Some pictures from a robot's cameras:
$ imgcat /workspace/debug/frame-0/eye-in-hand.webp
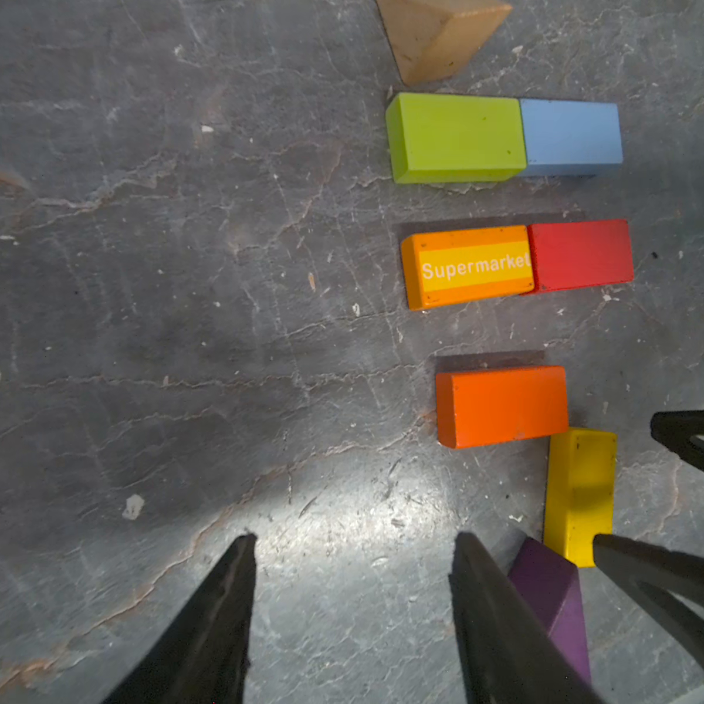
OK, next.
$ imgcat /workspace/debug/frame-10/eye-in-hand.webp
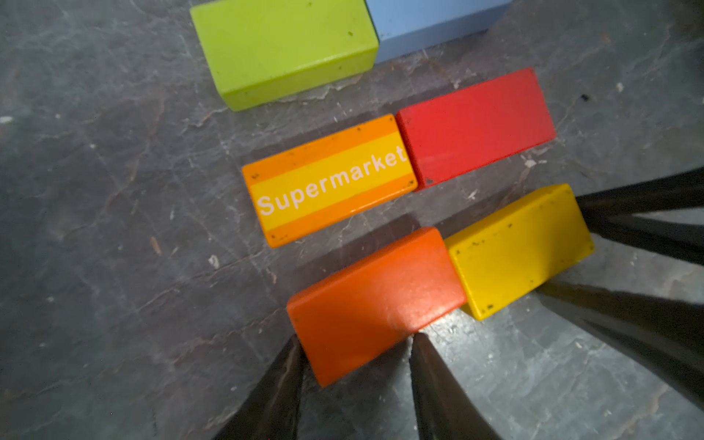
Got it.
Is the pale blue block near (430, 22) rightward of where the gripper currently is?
yes
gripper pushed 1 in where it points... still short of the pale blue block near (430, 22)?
yes
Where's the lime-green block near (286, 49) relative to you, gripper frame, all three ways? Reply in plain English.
I'd say 1.0 in to the left, 3.8 in up and 1.6 in forward.
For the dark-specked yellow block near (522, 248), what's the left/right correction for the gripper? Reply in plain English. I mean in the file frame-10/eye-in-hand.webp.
For the dark-specked yellow block near (522, 248): 2.6 in to the right.
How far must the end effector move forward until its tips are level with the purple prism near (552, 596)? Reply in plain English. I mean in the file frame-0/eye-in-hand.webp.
About 1.7 in along the axis.
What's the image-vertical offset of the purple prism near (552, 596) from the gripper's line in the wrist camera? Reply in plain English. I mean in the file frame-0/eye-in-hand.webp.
Move 3.2 in down.
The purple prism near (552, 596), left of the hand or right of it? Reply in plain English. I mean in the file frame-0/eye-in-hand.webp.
It's right for the purple prism near (552, 596).
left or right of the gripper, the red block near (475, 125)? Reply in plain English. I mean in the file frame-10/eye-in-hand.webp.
The red block near (475, 125)? right.
